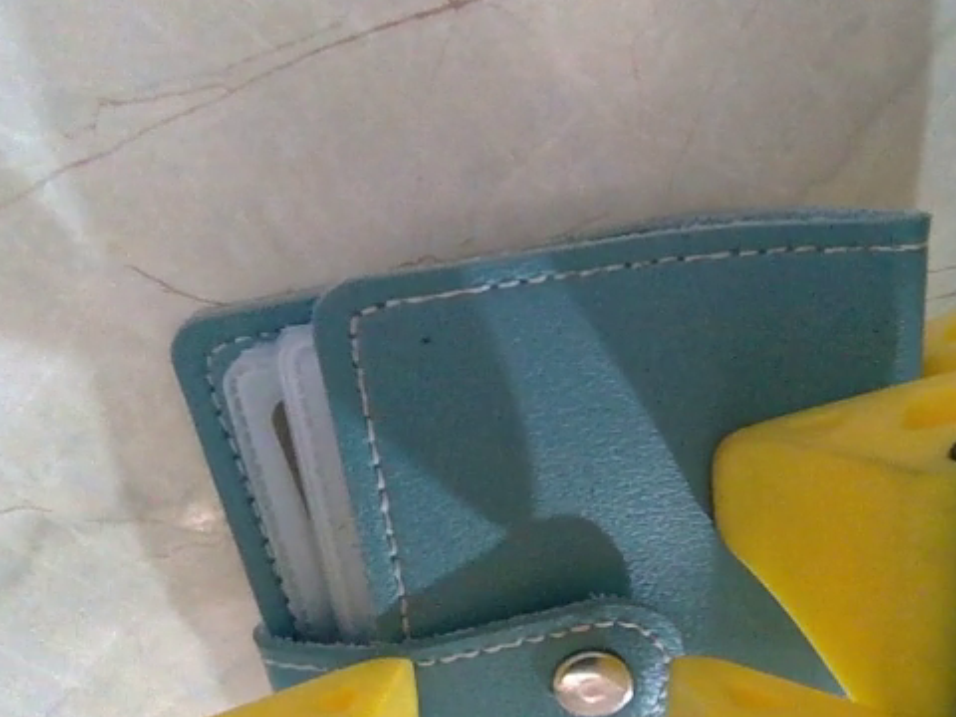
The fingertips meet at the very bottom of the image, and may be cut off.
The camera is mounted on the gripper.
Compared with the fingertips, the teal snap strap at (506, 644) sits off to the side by 4 millimeters left.
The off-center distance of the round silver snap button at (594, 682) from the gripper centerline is 6 millimeters right.
